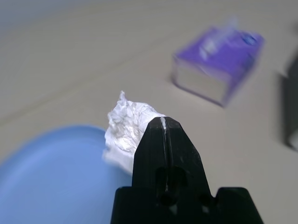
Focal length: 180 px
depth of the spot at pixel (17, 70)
50.3 cm from the camera.

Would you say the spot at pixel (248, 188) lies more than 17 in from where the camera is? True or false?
False.

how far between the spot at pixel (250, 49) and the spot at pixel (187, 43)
Best guess: 19.3 cm.

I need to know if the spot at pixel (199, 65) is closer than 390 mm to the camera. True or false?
True.

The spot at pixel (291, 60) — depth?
Depth: 33.7 cm.

